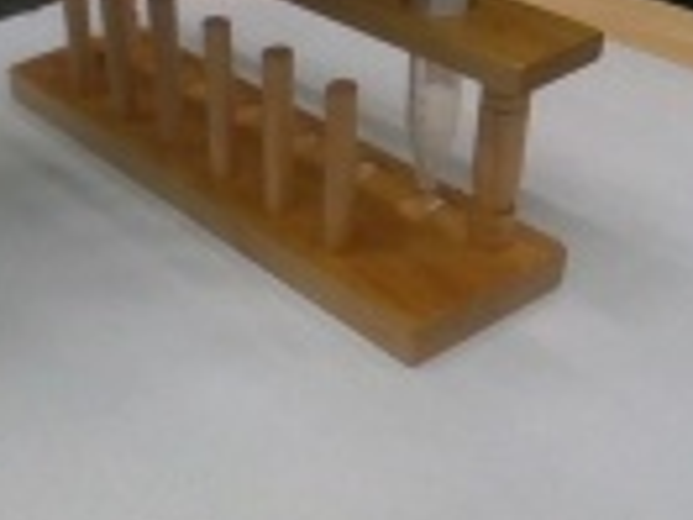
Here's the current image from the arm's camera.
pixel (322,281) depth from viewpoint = 361mm
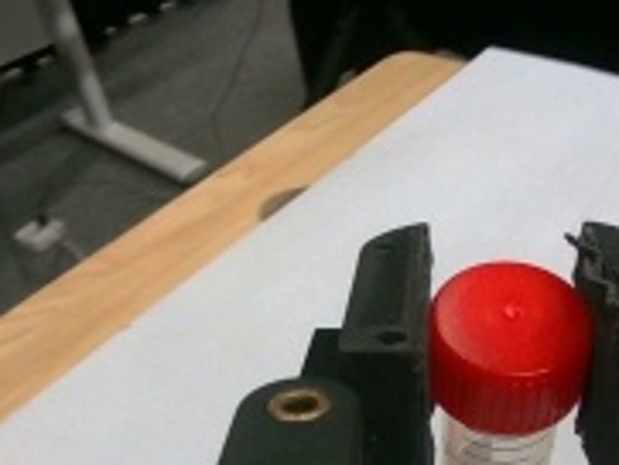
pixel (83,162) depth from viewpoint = 1850mm
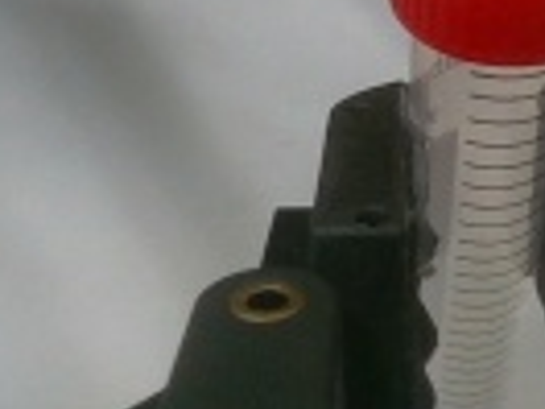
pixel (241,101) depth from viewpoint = 296mm
